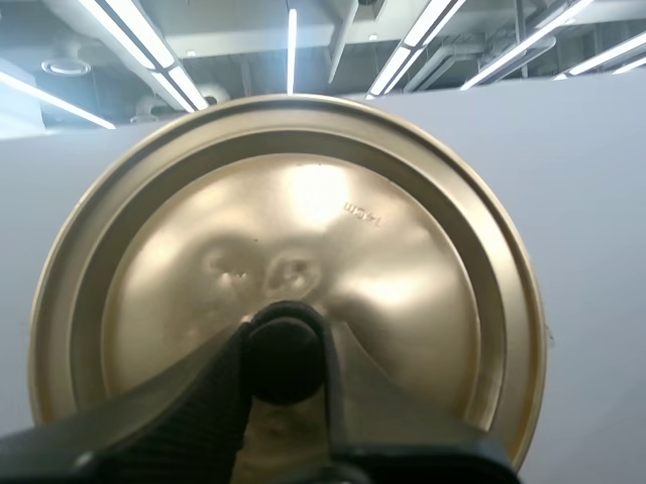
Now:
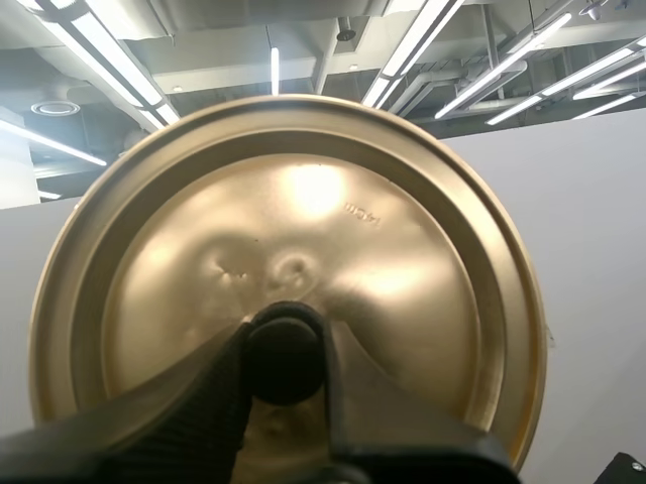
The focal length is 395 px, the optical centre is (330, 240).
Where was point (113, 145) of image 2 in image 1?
[125, 110]
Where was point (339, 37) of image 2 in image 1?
[361, 1]
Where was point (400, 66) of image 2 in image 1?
[421, 36]
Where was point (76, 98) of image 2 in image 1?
[87, 57]
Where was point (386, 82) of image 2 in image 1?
[406, 52]
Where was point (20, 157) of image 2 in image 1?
[31, 118]
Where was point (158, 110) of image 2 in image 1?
[171, 73]
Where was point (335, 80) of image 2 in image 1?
[353, 50]
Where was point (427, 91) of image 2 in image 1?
[448, 65]
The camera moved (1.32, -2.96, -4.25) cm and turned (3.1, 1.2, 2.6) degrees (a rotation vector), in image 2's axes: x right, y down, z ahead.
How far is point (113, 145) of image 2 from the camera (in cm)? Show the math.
In image 1: (125, 110)
Lens distortion: small
With the camera's turn undone = (125, 110) rotated by (-3.1, -1.2, -2.6) degrees = (112, 141)
Parallax in y = 141 - 145 = -4 px, too small to triangulate
Depth ≈ 342.1 cm
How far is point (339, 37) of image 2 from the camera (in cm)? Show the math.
In image 1: (361, 1)
Lens distortion: small
With the camera's turn undone = (361, 1) rotated by (-3.1, -1.2, -2.6) degrees = (342, 29)
Parallax in y = 29 - 37 = -8 px, too small to triangulate
Depth ≈ 261.8 cm
